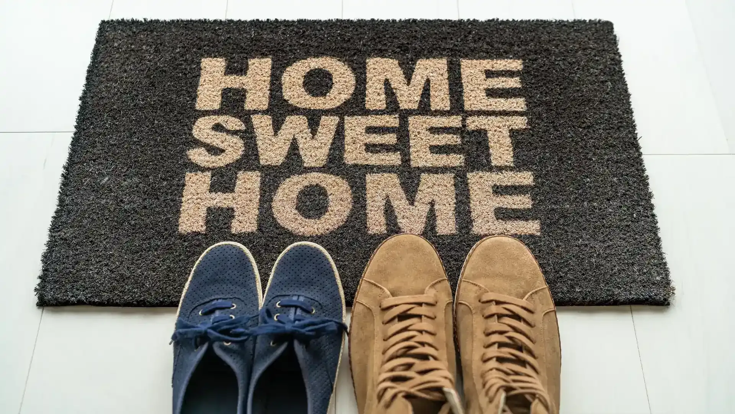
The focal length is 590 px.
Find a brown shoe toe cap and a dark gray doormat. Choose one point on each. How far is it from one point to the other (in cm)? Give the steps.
Brown shoe toe cap: at (503, 266), depth ≈ 64.1 cm
Dark gray doormat: at (354, 153), depth ≈ 70.3 cm
Gap across the image ≈ 20.8 cm
Depth gap = 70.3 - 64.1 = 6.2 cm
Straight-line distance = √(gap across the image² + depth gap²) = √(20.8² + 6.2²) = 21.7 cm
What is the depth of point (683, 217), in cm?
69.0
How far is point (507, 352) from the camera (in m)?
0.603
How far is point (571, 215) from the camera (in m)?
0.679
